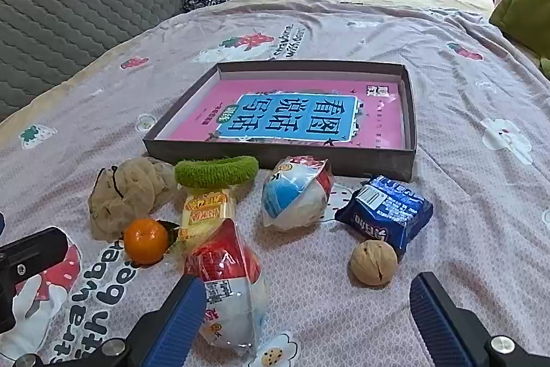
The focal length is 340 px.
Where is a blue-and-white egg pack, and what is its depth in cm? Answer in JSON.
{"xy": [296, 199], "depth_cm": 23.6}
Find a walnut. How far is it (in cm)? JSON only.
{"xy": [374, 262], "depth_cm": 21.9}
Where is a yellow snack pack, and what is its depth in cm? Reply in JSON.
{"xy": [203, 212], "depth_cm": 25.2}
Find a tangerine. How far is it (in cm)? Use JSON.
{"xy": [146, 240], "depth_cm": 24.0}
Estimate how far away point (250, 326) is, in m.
0.171
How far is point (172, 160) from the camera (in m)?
0.360
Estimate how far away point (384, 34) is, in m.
0.648
